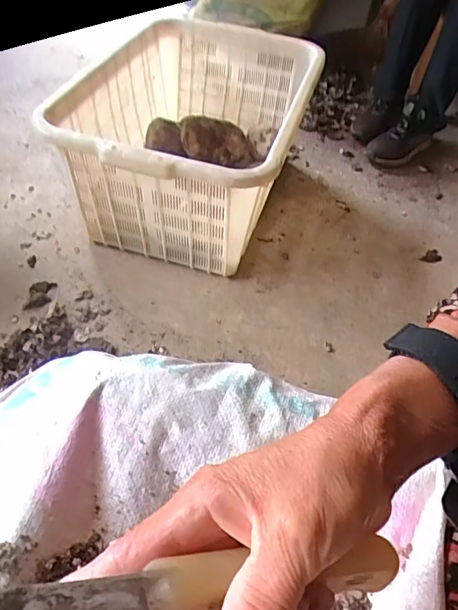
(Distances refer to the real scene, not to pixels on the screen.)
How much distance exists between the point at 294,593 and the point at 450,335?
0.467 ft

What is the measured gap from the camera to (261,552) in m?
0.176

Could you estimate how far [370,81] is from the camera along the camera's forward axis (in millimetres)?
1626

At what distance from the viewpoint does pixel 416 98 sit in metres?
1.257

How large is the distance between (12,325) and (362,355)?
0.653 m

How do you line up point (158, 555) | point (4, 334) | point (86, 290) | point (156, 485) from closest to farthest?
1. point (158, 555)
2. point (156, 485)
3. point (4, 334)
4. point (86, 290)

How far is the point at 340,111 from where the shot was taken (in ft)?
4.905

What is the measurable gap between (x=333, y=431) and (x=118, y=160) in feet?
2.252

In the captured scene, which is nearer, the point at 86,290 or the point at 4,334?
the point at 4,334

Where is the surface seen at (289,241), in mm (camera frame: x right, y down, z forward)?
(141, -147, 1102)

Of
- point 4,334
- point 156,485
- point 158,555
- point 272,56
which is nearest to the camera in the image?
point 158,555

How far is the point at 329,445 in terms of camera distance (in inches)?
7.86

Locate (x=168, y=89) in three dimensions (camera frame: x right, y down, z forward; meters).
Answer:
(-0.163, -0.582, 1.276)

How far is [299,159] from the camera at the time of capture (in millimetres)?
1329

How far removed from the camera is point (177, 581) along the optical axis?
0.576 ft

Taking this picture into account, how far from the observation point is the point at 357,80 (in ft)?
5.452

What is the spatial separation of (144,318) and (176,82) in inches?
28.61

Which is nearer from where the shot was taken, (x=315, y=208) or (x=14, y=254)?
(x=14, y=254)

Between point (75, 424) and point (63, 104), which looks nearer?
point (75, 424)

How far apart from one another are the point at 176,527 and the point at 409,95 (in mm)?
1403

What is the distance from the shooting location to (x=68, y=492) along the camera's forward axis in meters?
0.294

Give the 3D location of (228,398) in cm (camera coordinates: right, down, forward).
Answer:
(0.0, 6.7, 34.1)

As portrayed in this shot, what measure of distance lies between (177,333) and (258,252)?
0.946ft
